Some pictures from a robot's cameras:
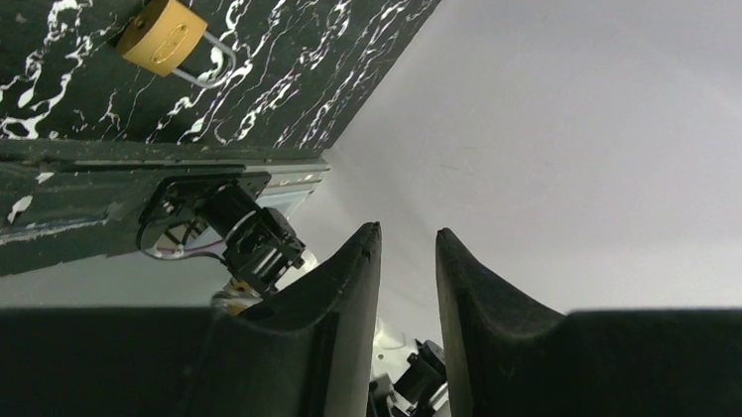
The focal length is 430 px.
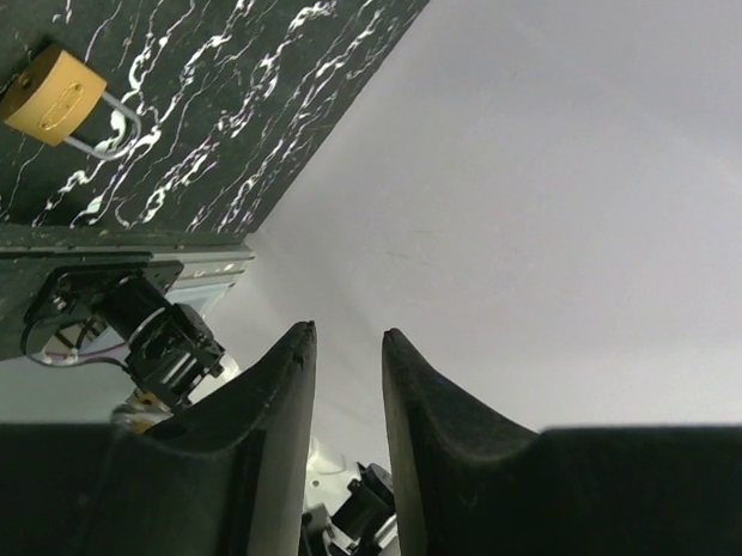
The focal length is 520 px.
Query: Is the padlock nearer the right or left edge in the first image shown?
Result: left
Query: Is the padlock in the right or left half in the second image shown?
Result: left
